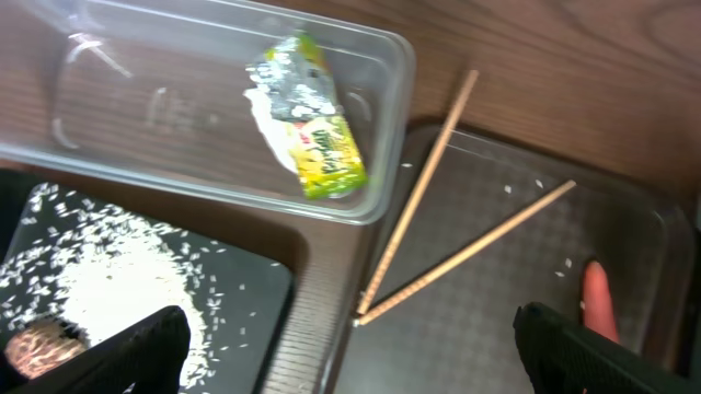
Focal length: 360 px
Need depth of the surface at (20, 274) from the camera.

I'd estimate 12.4 inches.

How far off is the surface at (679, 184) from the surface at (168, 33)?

Around 19.7 inches.

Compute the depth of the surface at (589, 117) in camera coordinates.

I'd say 13.5 inches.

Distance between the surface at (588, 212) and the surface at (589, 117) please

My estimate is 3.6 inches.

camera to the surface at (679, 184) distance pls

The surface at (679, 184) sits about 13.5 inches away.

